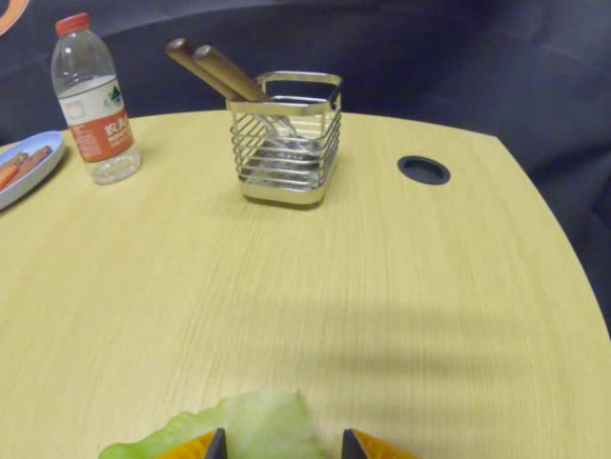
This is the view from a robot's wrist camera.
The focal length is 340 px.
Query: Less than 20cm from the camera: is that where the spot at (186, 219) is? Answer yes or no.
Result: No
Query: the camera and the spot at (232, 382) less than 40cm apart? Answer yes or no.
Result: Yes
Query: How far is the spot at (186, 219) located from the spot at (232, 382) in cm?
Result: 17.3
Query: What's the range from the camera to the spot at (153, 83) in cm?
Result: 55.7
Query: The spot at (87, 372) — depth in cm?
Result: 16.4
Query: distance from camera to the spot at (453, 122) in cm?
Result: 59.5
